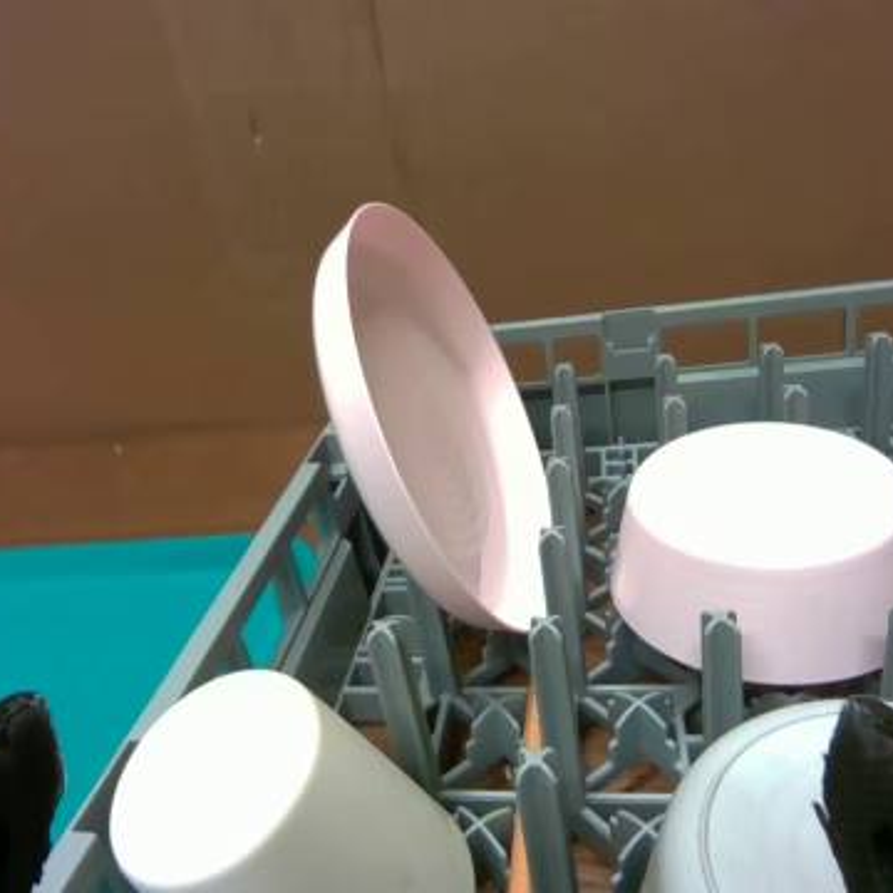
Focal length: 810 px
For the fingertips to be even with the small cup at (261, 804), the arm must advance 5.4 centimeters.
To aim the arm at the small cup at (261, 804), jog it 3.9 centimeters left and 7.3 centimeters down.
For alignment with the white bowl at (770, 534), the direction of travel is right.
Measured from the camera, the pink plate at (415, 380) is 35.1 centimeters away.
In the left-right direction, the pink plate at (415, 380) is displaced from the claw by 1.2 centimeters left.
The along-axis distance from the fingertips to the white bowl at (770, 534) works out to 15.6 centimeters.
